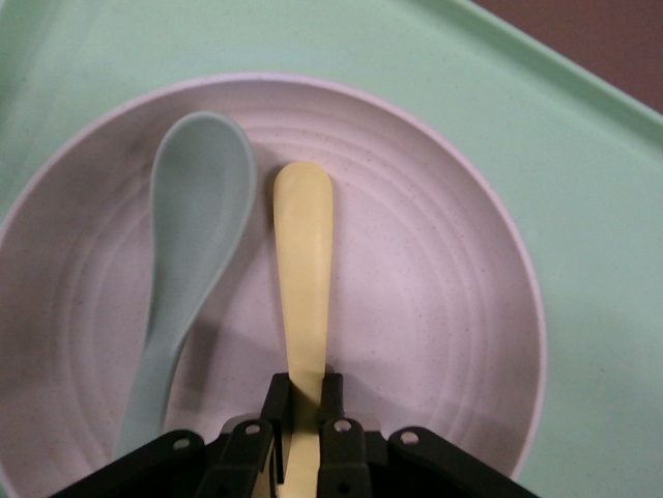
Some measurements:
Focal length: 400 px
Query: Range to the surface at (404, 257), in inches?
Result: Looks like 6.4 inches.
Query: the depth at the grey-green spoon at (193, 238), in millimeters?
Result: That's 143 millimeters.
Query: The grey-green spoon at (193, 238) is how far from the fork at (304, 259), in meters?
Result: I'd say 0.040 meters.
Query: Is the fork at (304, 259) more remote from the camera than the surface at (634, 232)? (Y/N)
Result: N.
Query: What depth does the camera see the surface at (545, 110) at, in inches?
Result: Maybe 6.4 inches.
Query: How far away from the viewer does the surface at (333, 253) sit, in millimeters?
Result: Maybe 159 millimeters.
